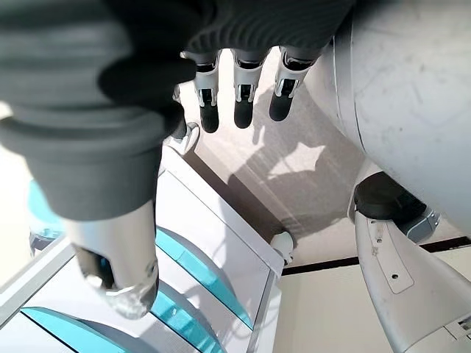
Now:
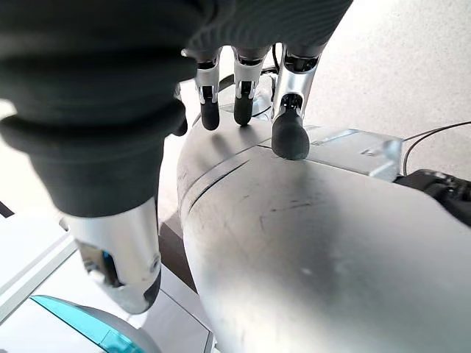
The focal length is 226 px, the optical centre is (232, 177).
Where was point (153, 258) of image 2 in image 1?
on the gripper
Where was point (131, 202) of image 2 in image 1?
on the gripper
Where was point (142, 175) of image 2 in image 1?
on the gripper
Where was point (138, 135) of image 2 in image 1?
on the gripper
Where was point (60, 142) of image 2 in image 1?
on the gripper
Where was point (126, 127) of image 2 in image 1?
on the gripper
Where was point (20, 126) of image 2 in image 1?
on the gripper
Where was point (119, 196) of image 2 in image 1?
on the gripper
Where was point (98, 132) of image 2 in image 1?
on the gripper
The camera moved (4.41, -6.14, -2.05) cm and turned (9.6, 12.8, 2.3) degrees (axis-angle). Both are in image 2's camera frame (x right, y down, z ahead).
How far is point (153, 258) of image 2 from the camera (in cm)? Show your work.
In image 1: it moves with the camera, so can't triangulate
Estimated depth: about 7.5 cm
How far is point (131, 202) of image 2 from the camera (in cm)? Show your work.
In image 1: it moves with the camera, so can't triangulate
Estimated depth: about 5.8 cm
